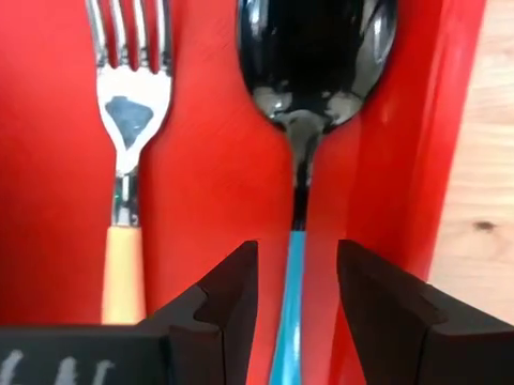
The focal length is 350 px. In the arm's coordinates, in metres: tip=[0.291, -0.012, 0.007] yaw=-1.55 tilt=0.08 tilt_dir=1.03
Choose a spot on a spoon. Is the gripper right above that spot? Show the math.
Spoon: pixel (317, 54)
Going straight down, the gripper lands at: (295, 241)
Offset right in the image ≈ 0.004 m
Offset up in the image ≈ 0.058 m
Image right, in the arm's axes = (cos(yaw), sin(yaw)) = (cos(-1.55), sin(-1.55)) = (0.021, -1.000)
Image up, in the arm's axes = (-sin(yaw), cos(yaw)) = (1.000, 0.021)
Move = offset right × image right + offset up × image up = 0.004 × (0.021, -1.000) + 0.058 × (1.000, 0.021) = (0.058, -0.003) m
New position = tip + move = (0.291, -0.012) + (0.058, -0.003) = (0.349, -0.015) m
Length of the move = √(0.058² + (-0.003)²) = 0.058 m
Lined up (within 0.02 m)? 0.058 ≥ 0.02, so no
